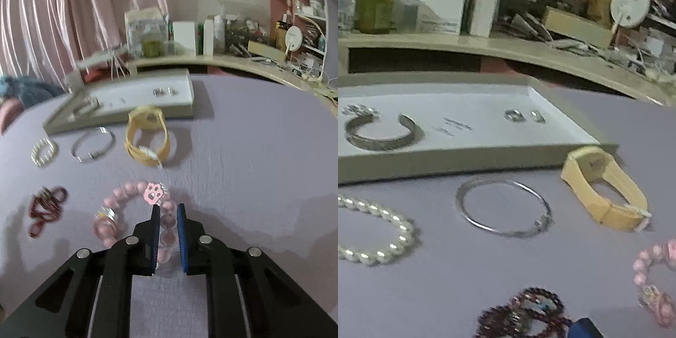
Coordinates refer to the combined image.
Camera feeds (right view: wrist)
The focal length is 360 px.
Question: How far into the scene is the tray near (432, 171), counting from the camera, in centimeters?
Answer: 28.1 centimeters

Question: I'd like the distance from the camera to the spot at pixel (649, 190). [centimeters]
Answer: 36.2 centimeters

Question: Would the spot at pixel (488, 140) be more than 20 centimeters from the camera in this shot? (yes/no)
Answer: Yes

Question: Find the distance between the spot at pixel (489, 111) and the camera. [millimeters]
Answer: 427 millimeters

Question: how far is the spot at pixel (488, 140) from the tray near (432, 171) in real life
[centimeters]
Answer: 9.4 centimeters

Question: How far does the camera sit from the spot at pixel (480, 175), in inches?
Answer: 11.9 inches

